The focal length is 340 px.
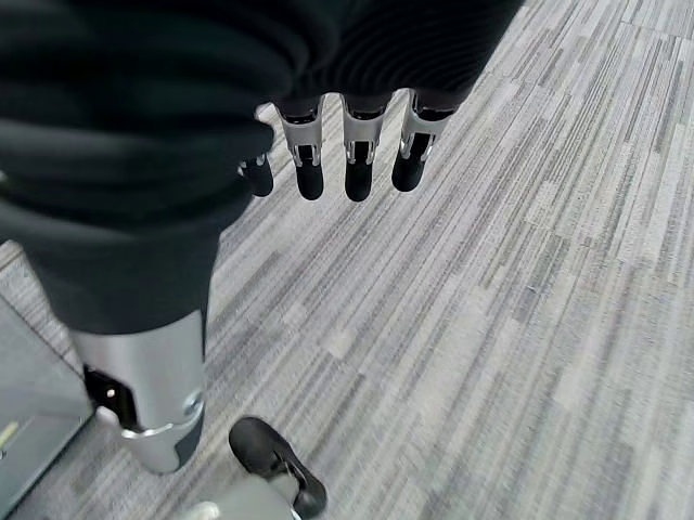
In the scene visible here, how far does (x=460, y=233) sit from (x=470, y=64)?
68.5cm

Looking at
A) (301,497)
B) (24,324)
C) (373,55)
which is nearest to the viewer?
(373,55)

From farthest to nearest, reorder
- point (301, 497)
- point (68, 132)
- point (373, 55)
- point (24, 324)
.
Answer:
point (24, 324)
point (301, 497)
point (373, 55)
point (68, 132)

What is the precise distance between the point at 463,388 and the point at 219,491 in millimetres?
420

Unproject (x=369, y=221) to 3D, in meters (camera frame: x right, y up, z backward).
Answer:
(0.086, 0.118, -0.745)

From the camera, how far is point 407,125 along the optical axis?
0.424 feet

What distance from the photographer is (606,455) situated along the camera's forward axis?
51.3cm

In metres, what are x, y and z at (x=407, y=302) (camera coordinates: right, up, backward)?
(0.147, -0.052, -0.649)

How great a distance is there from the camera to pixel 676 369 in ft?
1.820

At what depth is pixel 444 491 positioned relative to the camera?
0.511 meters

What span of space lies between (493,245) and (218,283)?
56.5 centimetres

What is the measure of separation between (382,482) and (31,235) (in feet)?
1.921

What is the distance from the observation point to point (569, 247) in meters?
0.677

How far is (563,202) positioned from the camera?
726 mm

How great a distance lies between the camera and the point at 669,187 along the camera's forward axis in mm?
718

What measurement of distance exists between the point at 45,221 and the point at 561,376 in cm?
69.5

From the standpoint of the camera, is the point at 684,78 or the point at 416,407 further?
the point at 684,78

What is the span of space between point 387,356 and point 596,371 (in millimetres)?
343

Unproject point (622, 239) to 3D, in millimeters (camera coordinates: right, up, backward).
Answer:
(576, 70, -673)

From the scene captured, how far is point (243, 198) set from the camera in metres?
0.063

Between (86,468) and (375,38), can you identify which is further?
(86,468)

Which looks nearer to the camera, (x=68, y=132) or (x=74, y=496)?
(x=68, y=132)

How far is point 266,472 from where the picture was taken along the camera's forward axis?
50.9 centimetres
